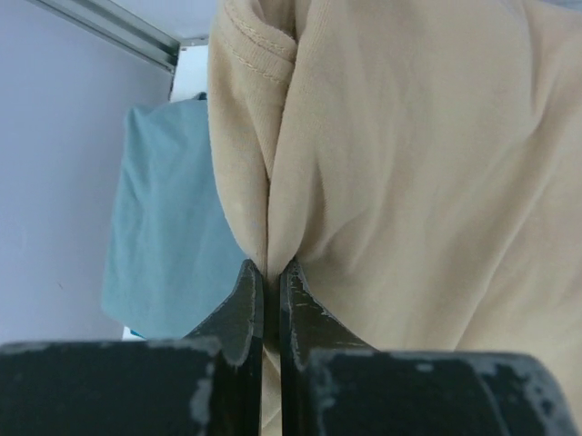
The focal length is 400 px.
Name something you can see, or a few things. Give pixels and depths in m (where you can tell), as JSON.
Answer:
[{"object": "grey-blue t-shirt", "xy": [161, 228], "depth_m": 0.350}, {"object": "tan t-shirt", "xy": [452, 182]}]

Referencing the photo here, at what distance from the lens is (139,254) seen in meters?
0.370

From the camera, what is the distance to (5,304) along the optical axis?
378 millimetres

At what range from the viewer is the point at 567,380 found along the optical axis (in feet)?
0.688

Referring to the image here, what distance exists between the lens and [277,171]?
4.96 inches

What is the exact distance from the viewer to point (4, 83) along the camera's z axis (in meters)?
0.347

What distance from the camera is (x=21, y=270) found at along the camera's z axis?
38.5cm

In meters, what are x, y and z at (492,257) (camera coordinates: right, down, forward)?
(0.101, 0.020, 0.199)

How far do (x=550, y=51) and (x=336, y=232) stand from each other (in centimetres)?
14.4

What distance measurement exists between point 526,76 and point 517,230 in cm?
7.4

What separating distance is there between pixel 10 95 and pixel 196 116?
0.572 feet

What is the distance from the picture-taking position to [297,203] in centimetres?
12.9

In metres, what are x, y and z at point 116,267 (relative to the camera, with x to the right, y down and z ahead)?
(-0.172, 0.049, 0.384)

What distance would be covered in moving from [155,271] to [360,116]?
26.8cm

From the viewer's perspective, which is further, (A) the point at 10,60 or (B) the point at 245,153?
(A) the point at 10,60

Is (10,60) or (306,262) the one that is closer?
(306,262)

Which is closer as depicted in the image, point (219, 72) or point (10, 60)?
point (219, 72)

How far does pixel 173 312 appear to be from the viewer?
32.8 centimetres
